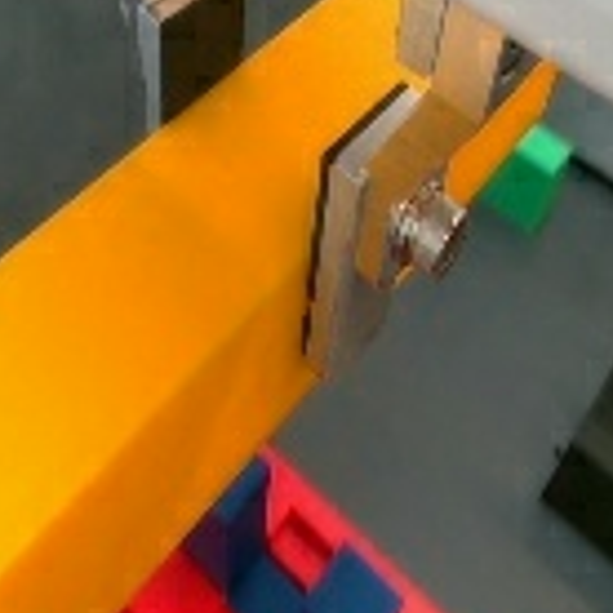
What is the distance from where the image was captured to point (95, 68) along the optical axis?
0.466m

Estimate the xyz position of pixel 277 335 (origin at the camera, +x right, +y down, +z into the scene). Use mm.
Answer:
(-6, 5, 144)

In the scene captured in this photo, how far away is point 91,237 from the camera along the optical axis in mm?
134

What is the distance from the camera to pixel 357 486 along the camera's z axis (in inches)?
16.76

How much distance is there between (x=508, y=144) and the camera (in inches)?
8.78

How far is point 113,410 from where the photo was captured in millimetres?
116

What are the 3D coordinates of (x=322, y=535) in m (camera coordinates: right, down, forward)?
(0.008, 0.086, 0.345)

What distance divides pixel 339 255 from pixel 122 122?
0.382m

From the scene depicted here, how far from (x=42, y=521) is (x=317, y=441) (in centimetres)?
34.1

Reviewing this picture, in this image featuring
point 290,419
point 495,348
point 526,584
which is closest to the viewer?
point 526,584

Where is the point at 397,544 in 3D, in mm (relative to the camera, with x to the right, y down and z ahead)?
(53, 105, 408)

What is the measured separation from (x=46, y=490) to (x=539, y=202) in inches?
19.16

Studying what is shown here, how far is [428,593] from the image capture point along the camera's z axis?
39.4 cm

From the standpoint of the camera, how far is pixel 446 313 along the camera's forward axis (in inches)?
19.92

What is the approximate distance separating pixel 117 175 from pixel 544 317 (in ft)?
1.385

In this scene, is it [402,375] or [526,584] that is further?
[402,375]

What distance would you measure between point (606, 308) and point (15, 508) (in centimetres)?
49.3

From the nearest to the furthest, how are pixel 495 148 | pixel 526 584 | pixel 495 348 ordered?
pixel 495 148 < pixel 526 584 < pixel 495 348

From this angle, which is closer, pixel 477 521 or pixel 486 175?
pixel 486 175

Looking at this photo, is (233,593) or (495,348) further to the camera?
(495,348)

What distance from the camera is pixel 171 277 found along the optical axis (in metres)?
0.132

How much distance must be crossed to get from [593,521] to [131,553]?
35.1cm

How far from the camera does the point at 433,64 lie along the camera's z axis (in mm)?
126
